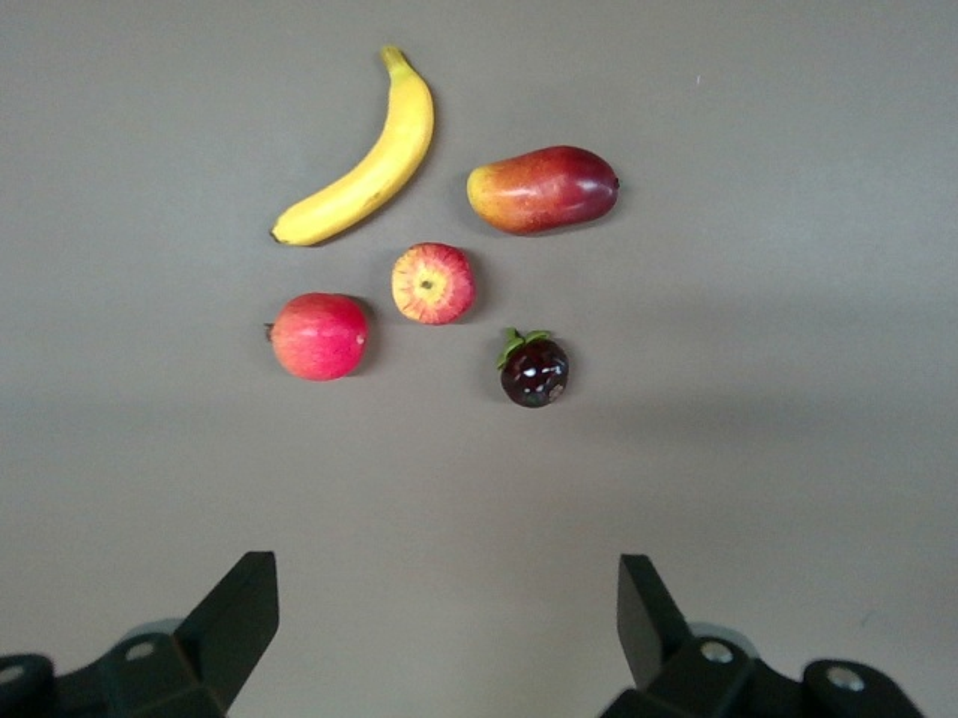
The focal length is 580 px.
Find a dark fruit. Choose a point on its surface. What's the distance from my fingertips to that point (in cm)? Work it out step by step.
Where the fingertips would meet: at (447, 584), depth ≈ 16.4 cm
Dark fruit: at (535, 371), depth ≈ 48.4 cm
Forward = object depth − fingertip depth = 48.4 − 16.4 = 32.0 cm
Right of the fingertips ≈ 5.3 cm
Down from the fingertips ≈ -5.7 cm
Distance = √(forward² + right² + down²) = √(32.0² + 5.3² + (-5.7)²) = 32.9 cm
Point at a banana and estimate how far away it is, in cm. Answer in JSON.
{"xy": [389, 162], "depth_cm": 47.3}
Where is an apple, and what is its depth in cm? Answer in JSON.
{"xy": [431, 283], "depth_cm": 46.3}
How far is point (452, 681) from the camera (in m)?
0.601
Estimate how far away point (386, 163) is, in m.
0.473
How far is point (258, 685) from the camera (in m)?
0.616
